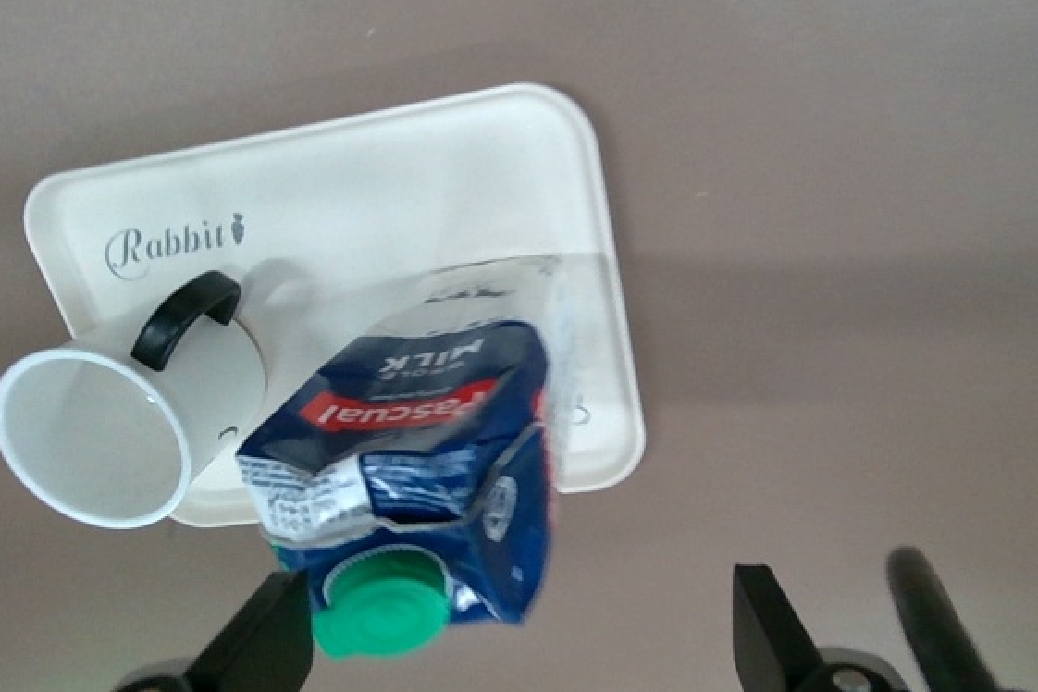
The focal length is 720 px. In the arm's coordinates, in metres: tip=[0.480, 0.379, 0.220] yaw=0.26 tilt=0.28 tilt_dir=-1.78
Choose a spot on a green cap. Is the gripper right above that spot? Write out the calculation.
Green cap: pixel (389, 602)
Where the gripper would land: (545, 483)
Gap right in the image ≈ -0.028 m
Gap up in the image ≈ 0.000 m
Image right, in the arm's axes = (cos(yaw), sin(yaw)) = (cos(0.26), sin(0.26)) = (0.966, 0.257)
Image up, in the arm's axes = (-sin(yaw), cos(yaw)) = (-0.257, 0.966)
Move = gap right · image right + gap up · image up = -0.028 · (0.966, 0.257) + 0.000 · (-0.257, 0.966) = (-0.027, -0.007) m
Target = tip + move = (0.480, 0.379) + (-0.027, -0.007) = (0.453, 0.372) m
Length of the move = √((-0.027)² + (-0.007)²) = 0.028 m
Lined up (within 0.02 m)? 0.028 ≥ 0.02, so no
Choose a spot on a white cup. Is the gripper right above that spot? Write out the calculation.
White cup: pixel (113, 417)
Where the gripper would land: (545, 483)
Gap right in the image ≈ -0.246 m
Gap up in the image ≈ -0.063 m (measured parallel to the ground, though from here the point appears above the landing spot)
Image right, in the arm's axes = (cos(yaw), sin(yaw)) = (cos(0.26), sin(0.26)) = (0.966, 0.257)
Image up, in the arm's axes = (-sin(yaw), cos(yaw)) = (-0.257, 0.966)
Move = gap right · image right + gap up · image up = -0.246 · (0.966, 0.257) + (-0.063) · (-0.257, 0.966) = (-0.221, -0.124) m
Target = tip + move = (0.480, 0.379) + (-0.221, -0.124) = (0.259, 0.255) m
Length of the move = √((-0.221)² + (-0.124)²) = 0.253 m
Lined up (within 0.02 m)? 0.253 ≥ 0.02, so no
